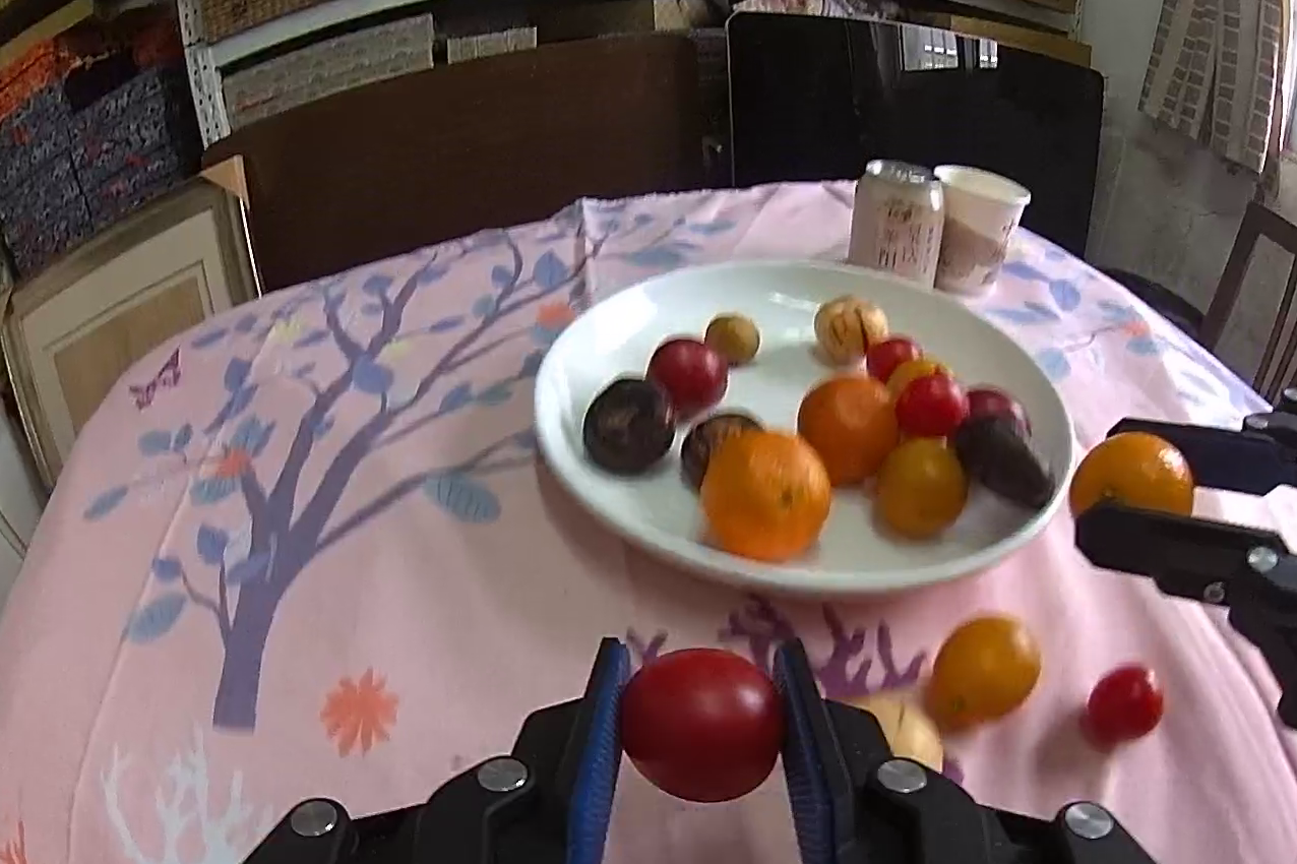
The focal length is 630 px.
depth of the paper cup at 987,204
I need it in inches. 14.1 inches.
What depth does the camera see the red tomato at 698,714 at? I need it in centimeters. 9.9 centimeters.
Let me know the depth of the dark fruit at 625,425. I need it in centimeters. 26.2 centimeters.
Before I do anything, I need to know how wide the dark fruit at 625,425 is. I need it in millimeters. 40 millimeters.
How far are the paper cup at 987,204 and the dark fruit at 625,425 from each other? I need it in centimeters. 30.0 centimeters.
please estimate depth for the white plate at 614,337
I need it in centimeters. 32.7 centimeters.
